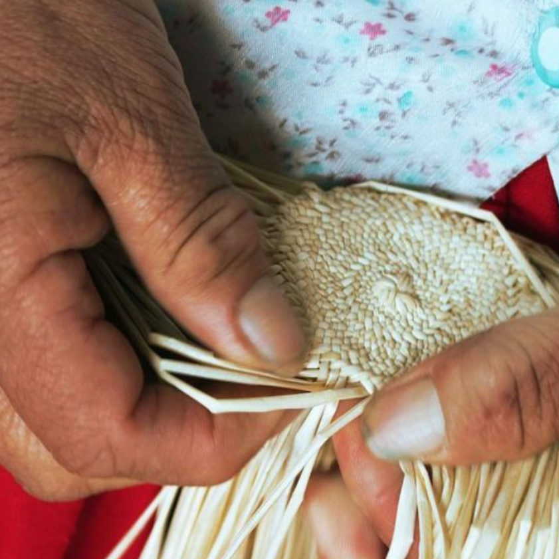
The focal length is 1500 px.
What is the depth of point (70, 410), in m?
0.299
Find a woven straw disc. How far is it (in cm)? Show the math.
Pixel: (391, 277)
Opposite edges: (270, 253), (544, 305)
Size in the image = √((544 - 270)² + (305 - 253)²) = 279 px
Real size ≈ 6.0 cm
Depth = focal length × real size / size in the image = 1500 × 6.0 / 279 = 32.3 cm
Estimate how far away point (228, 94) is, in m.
0.348
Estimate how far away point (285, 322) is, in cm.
30.0
